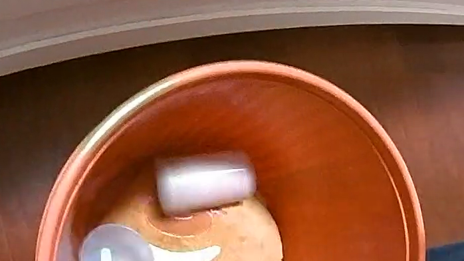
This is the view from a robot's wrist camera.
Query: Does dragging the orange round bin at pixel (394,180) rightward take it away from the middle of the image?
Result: yes
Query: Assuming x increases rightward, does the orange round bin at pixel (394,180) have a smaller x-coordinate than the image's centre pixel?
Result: no
